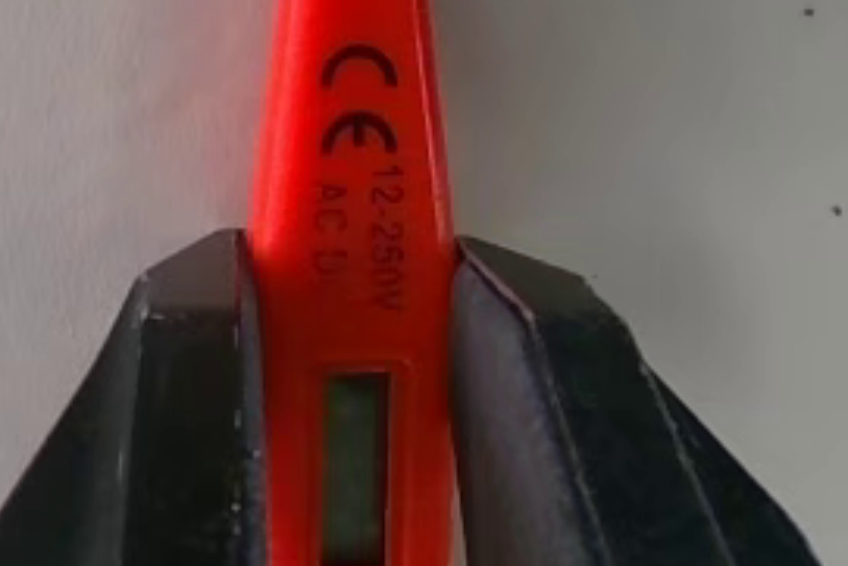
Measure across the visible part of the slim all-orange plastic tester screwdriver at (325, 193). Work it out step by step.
Actual size ≈ 1.4 cm
Opposite edges: (256, 195), (444, 190)
Apparent size = √((444 - 256)² + (195 - 190)²) = 188 px
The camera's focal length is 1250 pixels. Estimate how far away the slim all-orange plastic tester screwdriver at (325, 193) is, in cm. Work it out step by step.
Distance from the camera = focal length × actual size / apparent size = 1250 × 1.4 / 188 = 9.3 cm
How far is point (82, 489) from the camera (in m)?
0.07
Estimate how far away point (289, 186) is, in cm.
9.1
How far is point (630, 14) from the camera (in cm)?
9.9
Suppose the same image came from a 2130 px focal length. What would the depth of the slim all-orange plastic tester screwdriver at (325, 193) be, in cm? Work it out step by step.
Distance from the camera = focal length × actual size / apparent size = 2130 × 1.4 / 188 = 15.9 cm
